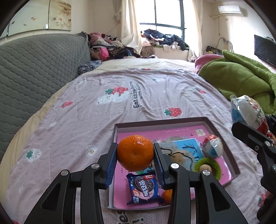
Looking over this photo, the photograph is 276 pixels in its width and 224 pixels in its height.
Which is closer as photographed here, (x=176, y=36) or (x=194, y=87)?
(x=194, y=87)

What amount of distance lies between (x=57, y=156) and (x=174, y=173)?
30.9cm

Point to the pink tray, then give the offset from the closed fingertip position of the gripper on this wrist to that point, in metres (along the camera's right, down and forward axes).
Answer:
[161,124], offset (0.075, -0.017, 0.179)

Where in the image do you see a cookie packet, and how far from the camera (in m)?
(144, 189), 0.162 m

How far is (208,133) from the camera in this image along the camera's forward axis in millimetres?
280

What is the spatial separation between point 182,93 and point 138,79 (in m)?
0.282

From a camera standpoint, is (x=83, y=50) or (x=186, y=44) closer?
(x=83, y=50)

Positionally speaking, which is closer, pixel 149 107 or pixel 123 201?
pixel 123 201

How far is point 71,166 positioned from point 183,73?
33.83 inches

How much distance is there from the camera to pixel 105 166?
0.077 m

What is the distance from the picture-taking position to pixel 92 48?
1360 mm

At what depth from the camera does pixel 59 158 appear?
8.91 inches

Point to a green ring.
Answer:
(208, 168)

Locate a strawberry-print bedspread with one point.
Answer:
(103, 110)

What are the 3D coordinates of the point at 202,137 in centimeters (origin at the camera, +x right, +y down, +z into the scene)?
(20.0, 5.8, 27.2)

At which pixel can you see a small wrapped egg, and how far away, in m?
[212, 148], 0.189 m

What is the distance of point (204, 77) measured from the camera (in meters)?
0.619

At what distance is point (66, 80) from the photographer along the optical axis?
2.637ft

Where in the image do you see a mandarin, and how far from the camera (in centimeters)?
(135,155), 9.4 centimeters

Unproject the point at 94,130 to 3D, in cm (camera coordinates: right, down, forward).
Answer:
(-13.0, 3.9, 31.5)

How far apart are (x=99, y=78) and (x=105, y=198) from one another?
2.273 feet

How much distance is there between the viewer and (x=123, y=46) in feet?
5.562

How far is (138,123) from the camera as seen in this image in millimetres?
306
